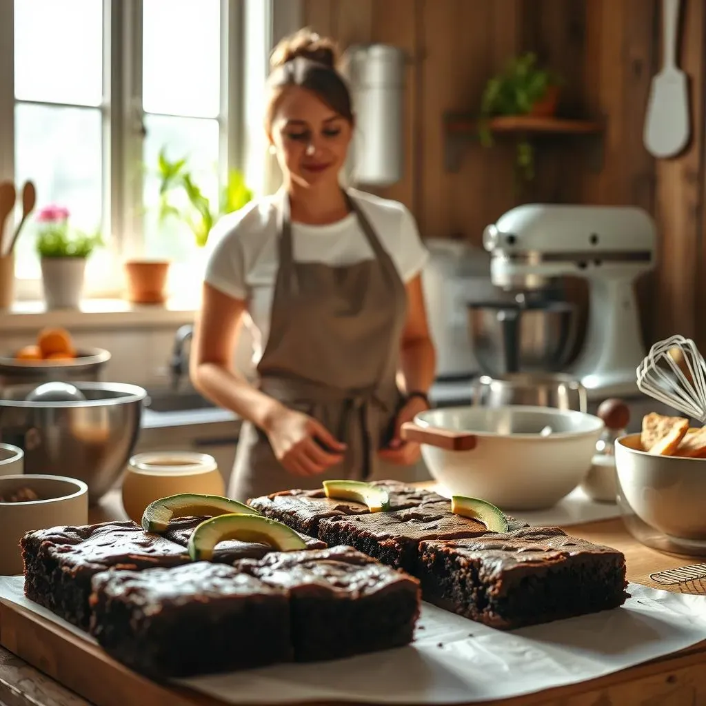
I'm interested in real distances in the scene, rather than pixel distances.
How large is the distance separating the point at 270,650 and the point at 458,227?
9.14ft

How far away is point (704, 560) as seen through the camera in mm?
1119

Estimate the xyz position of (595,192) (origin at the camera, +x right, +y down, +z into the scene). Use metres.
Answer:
(0.76, -0.51, 3.39)

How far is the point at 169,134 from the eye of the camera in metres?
3.11

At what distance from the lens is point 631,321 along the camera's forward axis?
2865mm

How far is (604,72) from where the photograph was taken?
332cm

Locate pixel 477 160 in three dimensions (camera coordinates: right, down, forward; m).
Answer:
(0.41, -0.63, 3.51)

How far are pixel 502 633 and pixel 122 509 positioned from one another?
0.63 metres

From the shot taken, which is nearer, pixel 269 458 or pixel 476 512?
pixel 476 512

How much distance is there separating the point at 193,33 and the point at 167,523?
7.85 feet

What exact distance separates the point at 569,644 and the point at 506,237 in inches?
76.0

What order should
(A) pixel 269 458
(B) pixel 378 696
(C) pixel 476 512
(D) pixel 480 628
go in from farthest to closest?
(A) pixel 269 458 > (C) pixel 476 512 > (D) pixel 480 628 > (B) pixel 378 696

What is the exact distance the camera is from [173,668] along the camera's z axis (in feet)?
2.48

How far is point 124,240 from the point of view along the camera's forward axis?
3064 millimetres

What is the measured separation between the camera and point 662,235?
3182mm

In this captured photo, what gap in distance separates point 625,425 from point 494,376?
1.37 metres

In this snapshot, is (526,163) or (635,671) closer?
(635,671)

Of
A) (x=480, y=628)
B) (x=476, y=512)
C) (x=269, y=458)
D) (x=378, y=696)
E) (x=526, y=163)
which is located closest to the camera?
(x=378, y=696)

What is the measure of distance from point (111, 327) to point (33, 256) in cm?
32

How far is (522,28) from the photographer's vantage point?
140 inches

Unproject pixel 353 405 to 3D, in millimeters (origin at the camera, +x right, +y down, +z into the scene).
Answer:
(1, 91, 1853)

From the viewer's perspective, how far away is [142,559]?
0.86 metres

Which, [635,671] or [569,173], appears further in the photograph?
[569,173]
